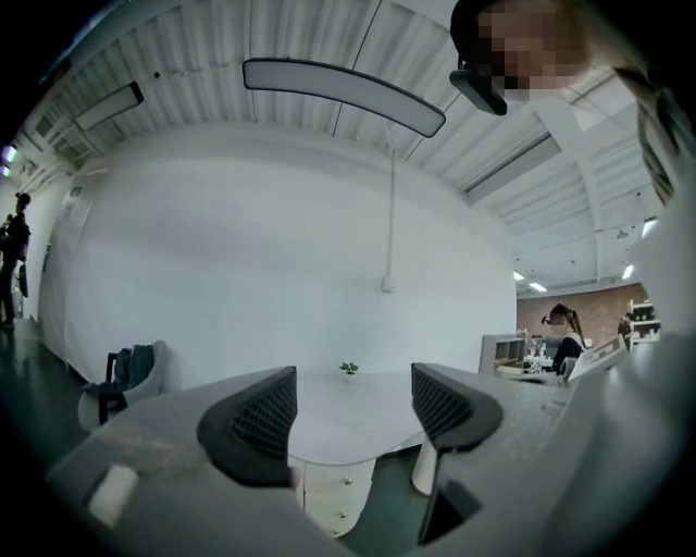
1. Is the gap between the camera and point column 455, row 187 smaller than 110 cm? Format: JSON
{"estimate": false}
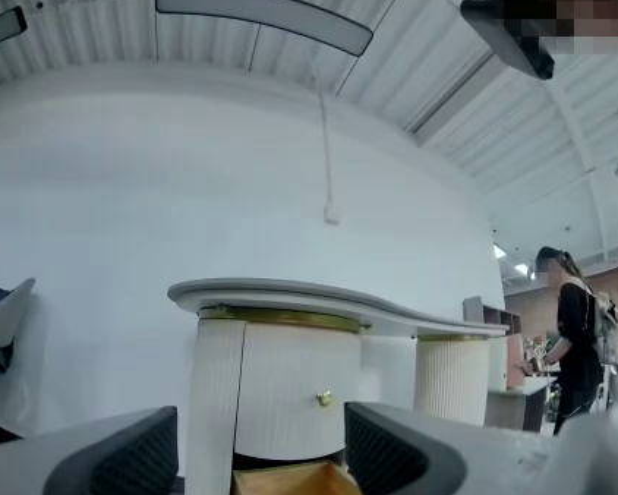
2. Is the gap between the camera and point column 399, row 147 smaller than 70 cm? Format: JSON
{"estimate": false}
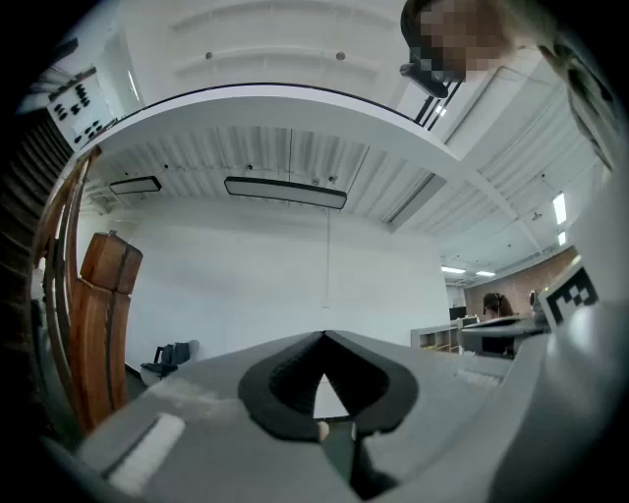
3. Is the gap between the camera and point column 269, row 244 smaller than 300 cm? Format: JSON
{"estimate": true}
